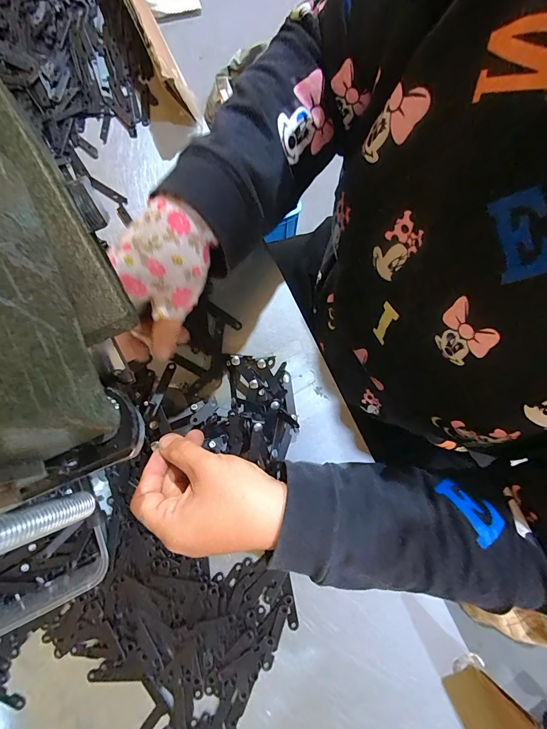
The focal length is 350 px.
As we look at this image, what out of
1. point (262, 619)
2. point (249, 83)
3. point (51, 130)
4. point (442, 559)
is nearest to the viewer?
point (442, 559)

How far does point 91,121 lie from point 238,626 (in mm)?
531

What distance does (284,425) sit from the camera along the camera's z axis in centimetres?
32.3

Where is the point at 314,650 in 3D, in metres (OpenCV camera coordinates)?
(0.034, 0.240, 0.291)

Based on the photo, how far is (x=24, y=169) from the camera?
0.433ft

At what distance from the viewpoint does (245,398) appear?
0.317 m

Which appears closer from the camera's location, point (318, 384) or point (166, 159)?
point (318, 384)

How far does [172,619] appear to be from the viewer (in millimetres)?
286

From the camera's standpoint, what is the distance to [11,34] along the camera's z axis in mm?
408

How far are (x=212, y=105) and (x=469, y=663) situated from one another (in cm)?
157.7

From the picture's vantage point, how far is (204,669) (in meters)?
0.286

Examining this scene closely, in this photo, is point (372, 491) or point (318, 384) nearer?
point (372, 491)

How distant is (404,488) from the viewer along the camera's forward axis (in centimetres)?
25.4

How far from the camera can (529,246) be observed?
19.0cm

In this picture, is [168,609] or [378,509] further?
[168,609]

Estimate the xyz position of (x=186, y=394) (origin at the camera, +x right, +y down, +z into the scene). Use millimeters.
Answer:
(-82, 28, 326)

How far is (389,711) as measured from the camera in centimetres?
28.6

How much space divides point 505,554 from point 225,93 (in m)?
1.368

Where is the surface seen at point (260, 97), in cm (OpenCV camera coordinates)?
(-1.0, -20.4, 26.5)

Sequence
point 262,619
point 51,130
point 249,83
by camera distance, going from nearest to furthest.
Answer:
1. point 249,83
2. point 262,619
3. point 51,130

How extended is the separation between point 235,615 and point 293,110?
1.348 ft

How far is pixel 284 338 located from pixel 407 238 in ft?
0.460

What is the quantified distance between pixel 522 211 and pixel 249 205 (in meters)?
0.175
